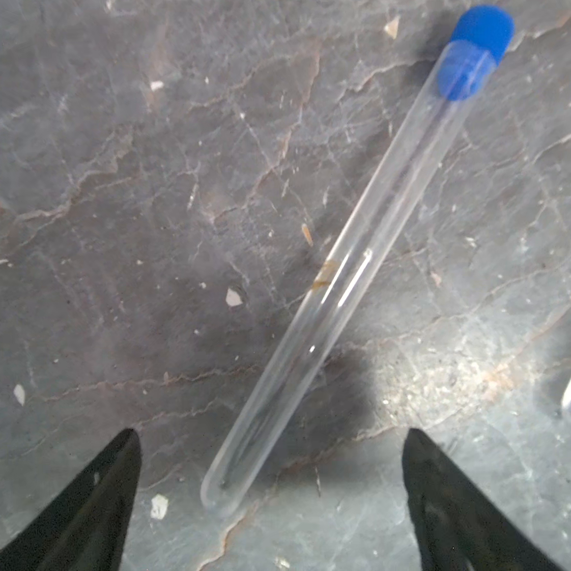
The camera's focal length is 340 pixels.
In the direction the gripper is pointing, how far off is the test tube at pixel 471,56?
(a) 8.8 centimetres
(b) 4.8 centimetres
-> b
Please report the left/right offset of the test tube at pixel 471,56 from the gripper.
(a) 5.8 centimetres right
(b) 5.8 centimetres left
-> a
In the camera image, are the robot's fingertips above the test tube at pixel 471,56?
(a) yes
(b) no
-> b
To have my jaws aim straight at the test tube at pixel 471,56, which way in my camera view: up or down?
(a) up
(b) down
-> a
